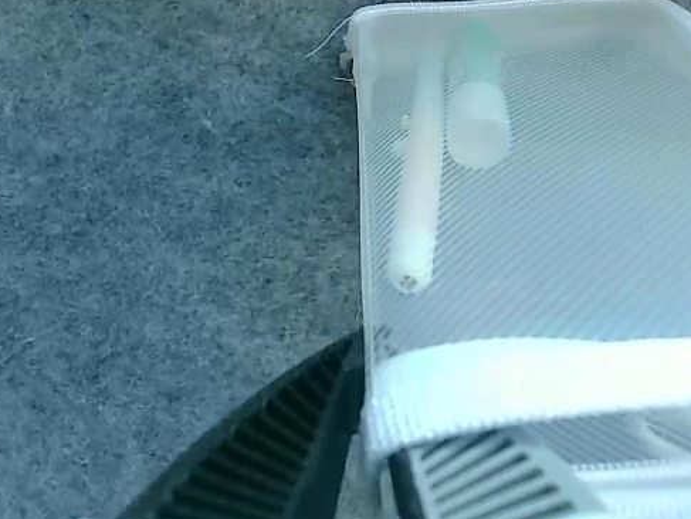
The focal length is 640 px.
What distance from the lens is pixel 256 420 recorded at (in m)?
0.11

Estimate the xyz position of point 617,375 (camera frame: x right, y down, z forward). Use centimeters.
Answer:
(4.8, 2.1, 11.2)

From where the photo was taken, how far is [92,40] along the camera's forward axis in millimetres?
335

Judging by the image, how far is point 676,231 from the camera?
0.774 feet

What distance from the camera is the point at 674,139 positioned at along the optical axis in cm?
24.8

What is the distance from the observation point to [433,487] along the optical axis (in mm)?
93

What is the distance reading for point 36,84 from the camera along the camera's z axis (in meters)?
0.33

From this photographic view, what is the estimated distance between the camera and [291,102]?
0.32m

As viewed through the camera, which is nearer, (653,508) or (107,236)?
(653,508)

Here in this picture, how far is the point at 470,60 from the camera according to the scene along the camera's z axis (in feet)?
0.93

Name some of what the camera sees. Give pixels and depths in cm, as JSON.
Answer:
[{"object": "white stick", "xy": [419, 176], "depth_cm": 25.2}, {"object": "stubby green-capped tube", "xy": [476, 107], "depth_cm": 26.9}]

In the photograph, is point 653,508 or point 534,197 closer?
point 653,508

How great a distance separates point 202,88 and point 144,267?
0.308ft

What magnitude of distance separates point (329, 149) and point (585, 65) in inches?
4.78

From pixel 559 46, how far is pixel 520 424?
240mm

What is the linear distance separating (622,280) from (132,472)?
0.22 meters

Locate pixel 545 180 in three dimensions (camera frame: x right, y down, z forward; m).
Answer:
(0.077, -0.030, 0.243)

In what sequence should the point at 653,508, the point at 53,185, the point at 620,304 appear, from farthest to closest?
the point at 53,185 > the point at 620,304 > the point at 653,508
